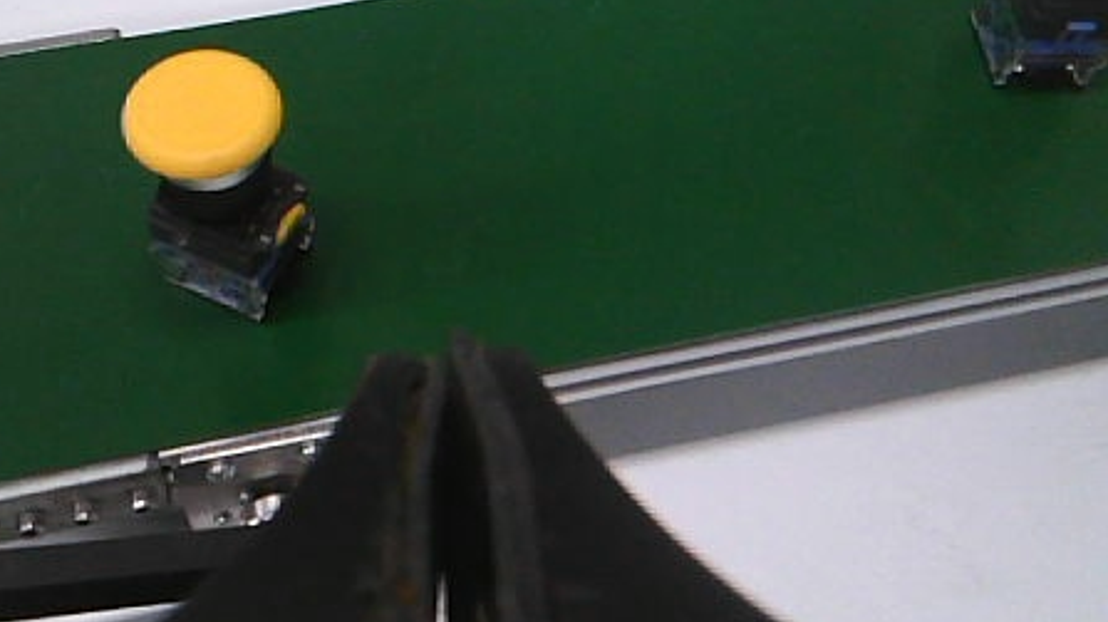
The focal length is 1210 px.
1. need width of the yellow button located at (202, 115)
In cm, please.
3.8
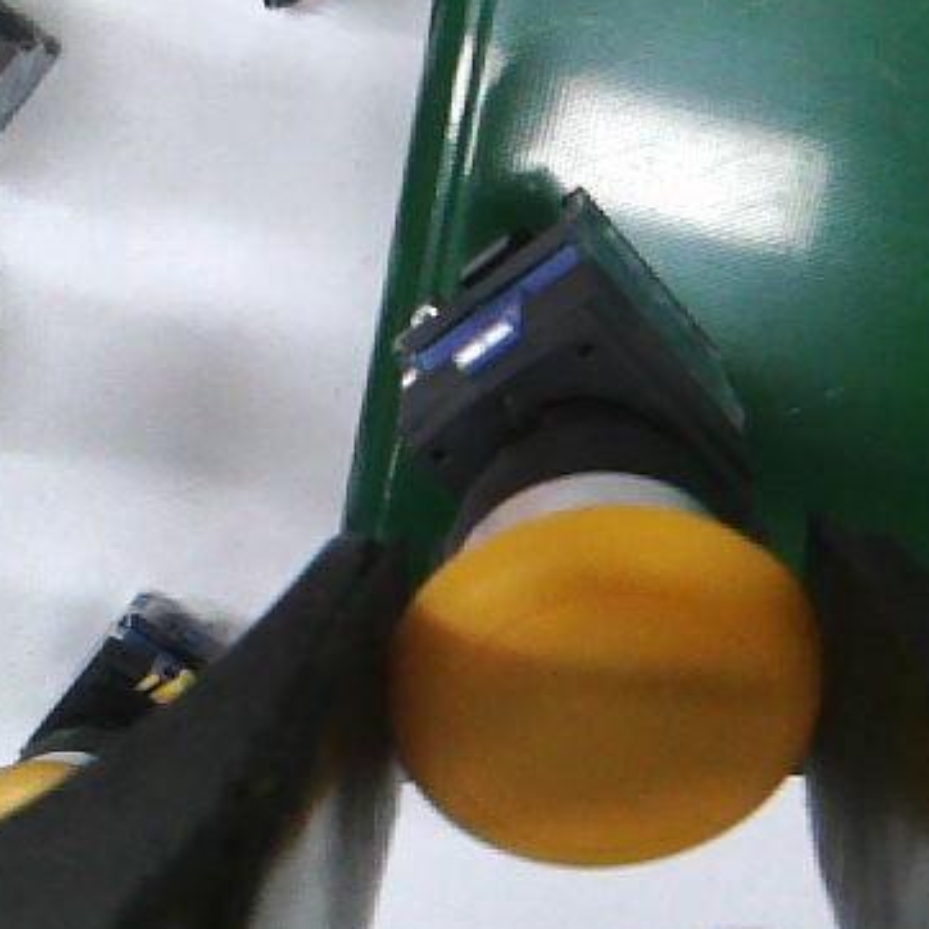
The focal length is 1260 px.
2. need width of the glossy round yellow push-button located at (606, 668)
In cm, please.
3.8
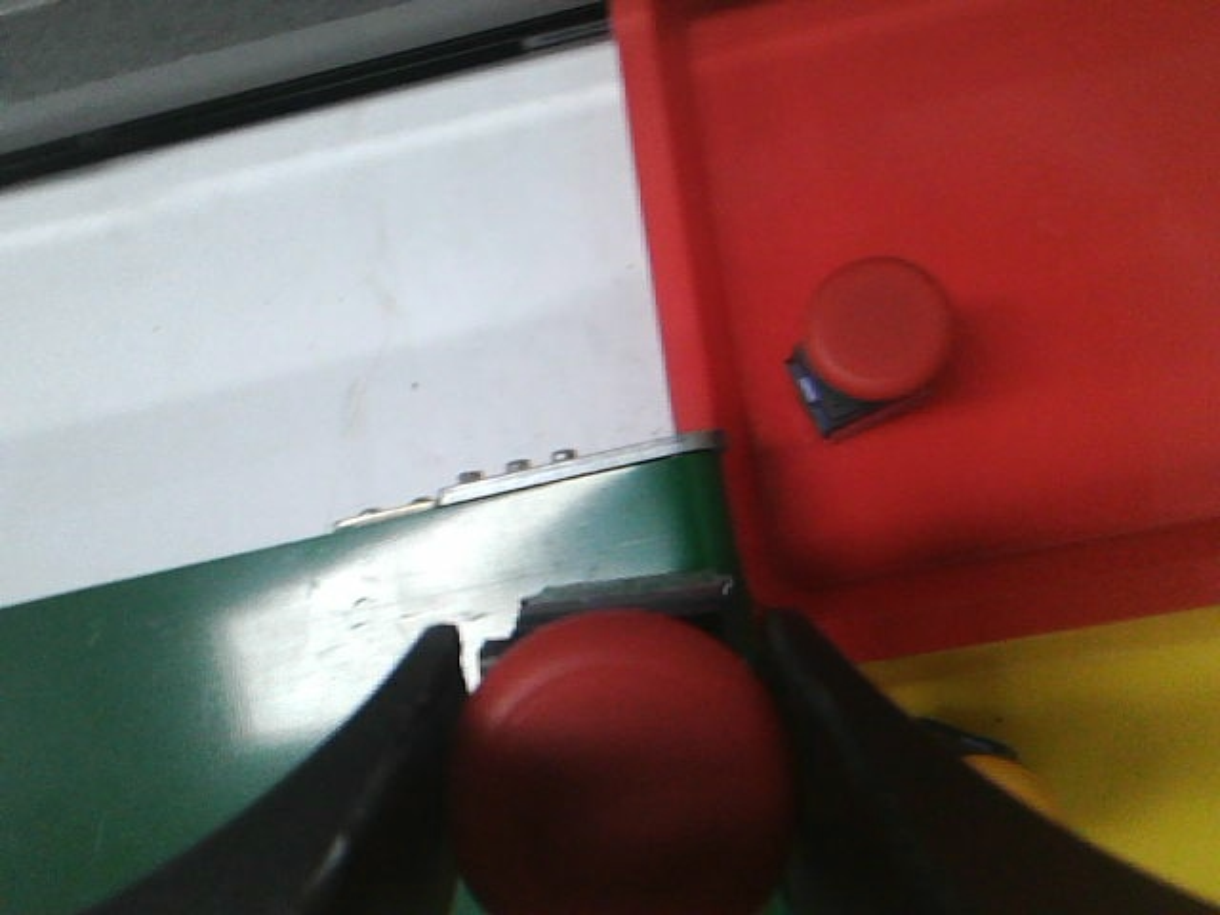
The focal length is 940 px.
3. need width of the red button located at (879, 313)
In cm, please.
3.5
